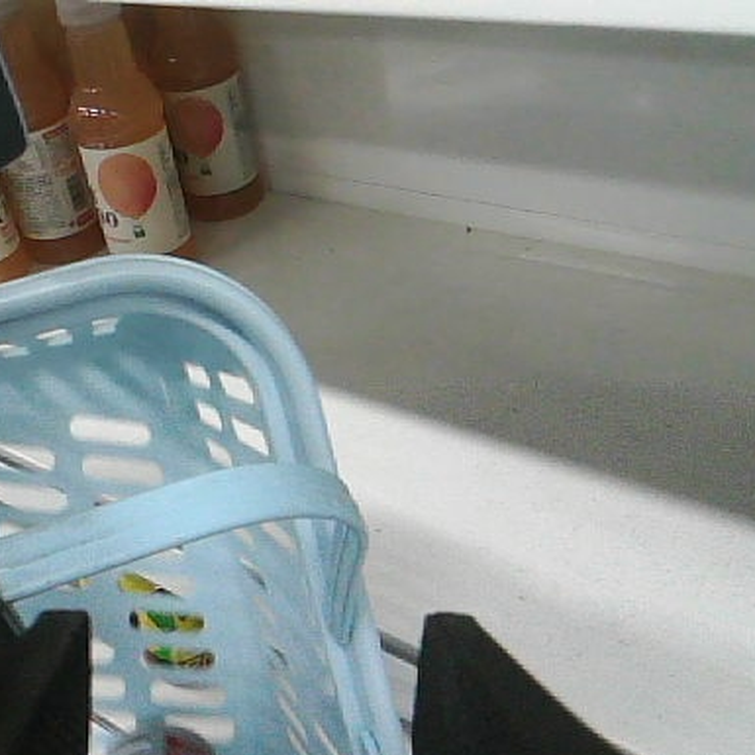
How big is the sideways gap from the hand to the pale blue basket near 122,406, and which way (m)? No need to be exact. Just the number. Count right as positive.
-0.04
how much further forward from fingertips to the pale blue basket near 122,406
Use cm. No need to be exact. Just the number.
17
